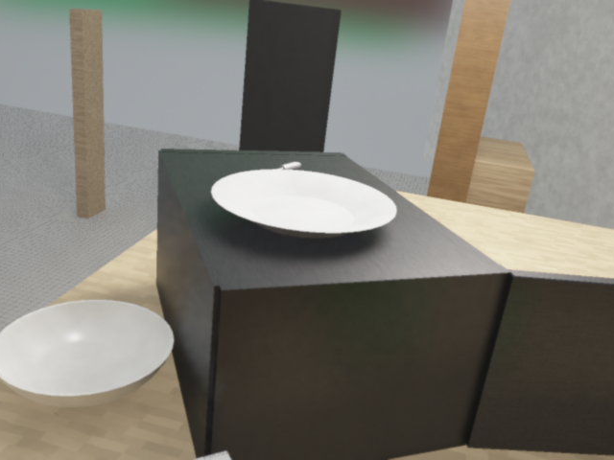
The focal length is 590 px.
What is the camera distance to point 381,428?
503 millimetres

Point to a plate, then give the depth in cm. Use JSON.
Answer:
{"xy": [303, 202], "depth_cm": 57.7}

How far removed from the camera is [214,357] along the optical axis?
42.8 centimetres

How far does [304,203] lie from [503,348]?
22.5cm

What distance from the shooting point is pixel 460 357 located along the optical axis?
1.646 feet

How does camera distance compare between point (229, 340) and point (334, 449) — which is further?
point (334, 449)

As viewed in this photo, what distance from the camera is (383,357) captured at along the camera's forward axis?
1.549 ft

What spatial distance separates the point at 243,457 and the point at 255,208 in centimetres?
21.7

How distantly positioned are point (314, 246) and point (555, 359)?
0.23m

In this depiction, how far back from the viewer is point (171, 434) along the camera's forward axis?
52.1cm

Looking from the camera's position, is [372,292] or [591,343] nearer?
[372,292]

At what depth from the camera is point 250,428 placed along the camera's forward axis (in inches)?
17.91

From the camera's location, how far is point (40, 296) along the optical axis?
2.48 m

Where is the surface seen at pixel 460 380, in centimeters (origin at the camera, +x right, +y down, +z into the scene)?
(13.4, 13.3, 51.3)

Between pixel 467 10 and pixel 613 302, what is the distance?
4.998ft

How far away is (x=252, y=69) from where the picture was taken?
2.07 meters

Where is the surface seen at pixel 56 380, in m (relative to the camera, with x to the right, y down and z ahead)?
(-0.242, 0.146, 0.566)

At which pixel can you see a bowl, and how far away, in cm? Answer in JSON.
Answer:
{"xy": [82, 352], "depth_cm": 61.2}
